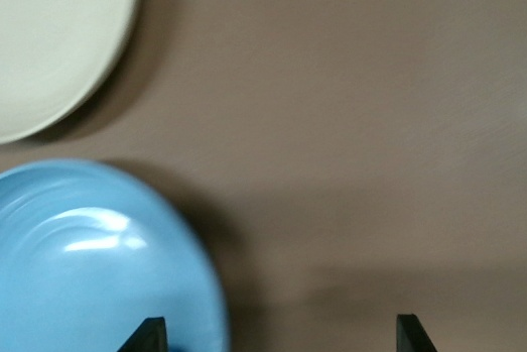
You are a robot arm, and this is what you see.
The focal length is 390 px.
Distance and direction, both horizontal and vertical, from the gripper's aim to the blue plate at (90, 255), in meters?
=> Centering the claw on the blue plate at (90, 255) means moving it 0.125 m to the left and 0.003 m up.
After going 0.1 m forward, am I still short of the blue plate at (90, 255)? Return a boolean.
=> false
